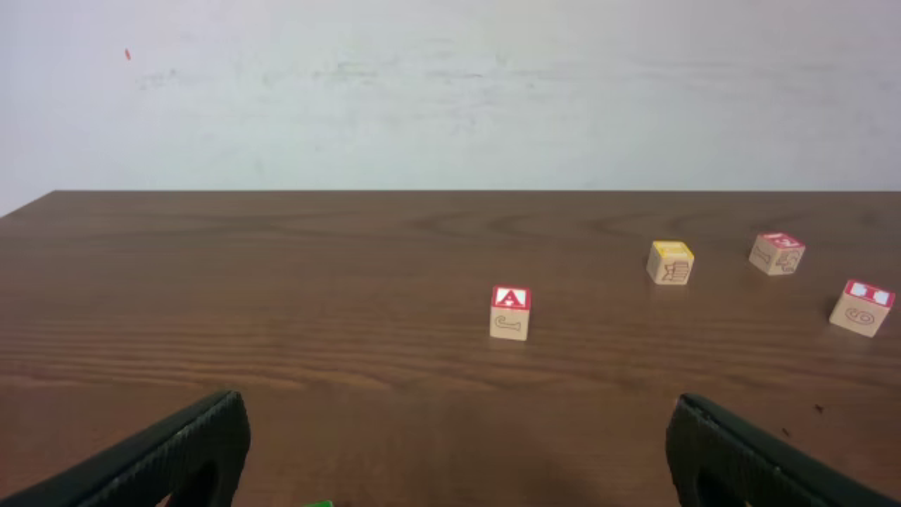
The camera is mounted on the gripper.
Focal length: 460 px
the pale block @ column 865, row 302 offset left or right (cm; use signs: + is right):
+32.2
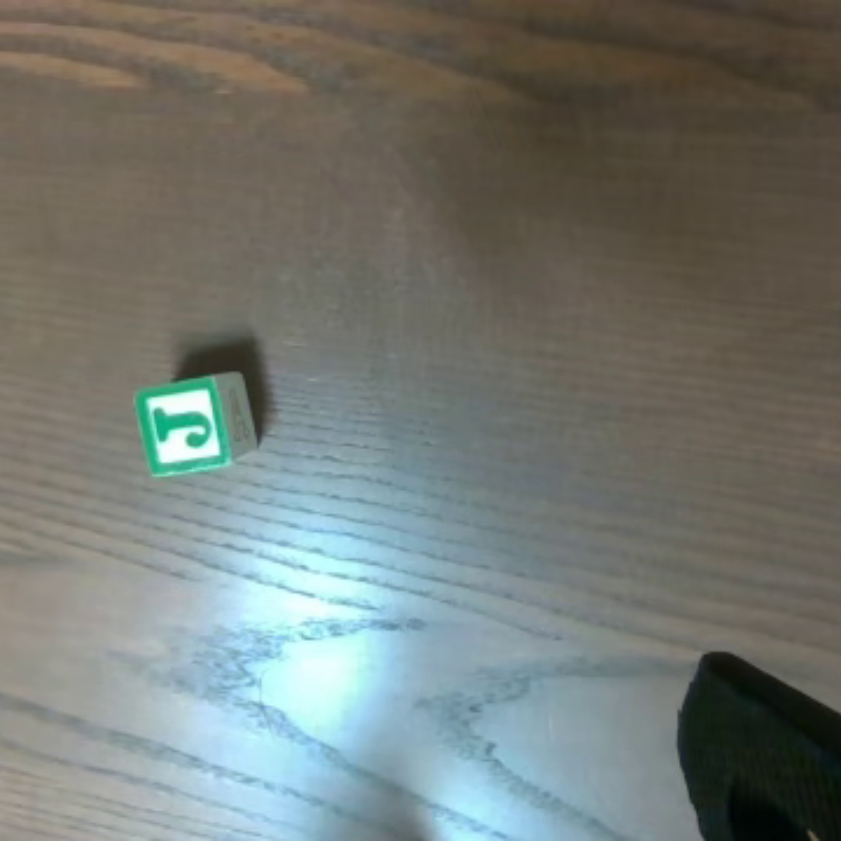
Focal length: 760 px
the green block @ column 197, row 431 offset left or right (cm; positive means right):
-4.1
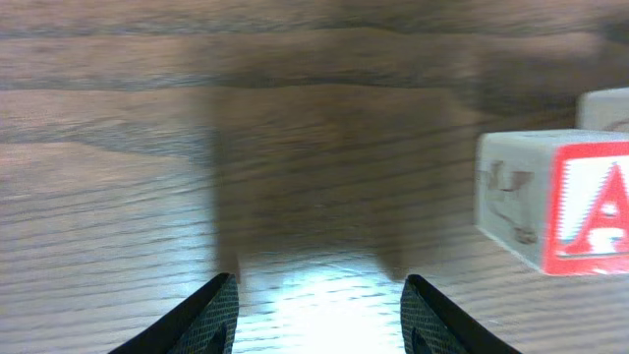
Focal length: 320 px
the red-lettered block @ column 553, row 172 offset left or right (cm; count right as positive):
+5.1
